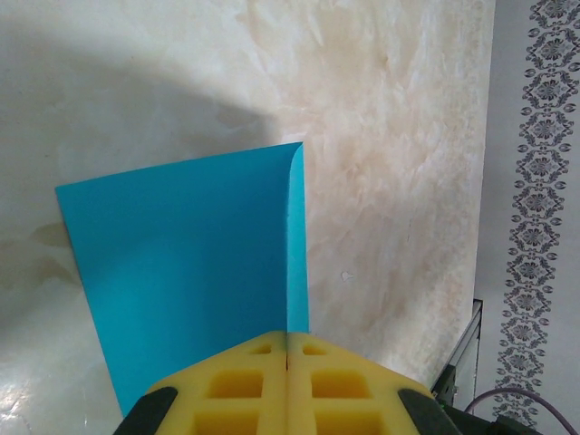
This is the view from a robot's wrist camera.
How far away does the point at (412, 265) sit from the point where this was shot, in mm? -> 342 mm
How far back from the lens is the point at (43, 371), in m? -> 0.102 m
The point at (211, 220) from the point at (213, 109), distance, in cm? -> 5.5 cm
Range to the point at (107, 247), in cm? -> 10.6 cm
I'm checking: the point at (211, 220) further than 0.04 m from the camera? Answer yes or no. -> Yes
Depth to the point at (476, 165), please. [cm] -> 52.0 cm
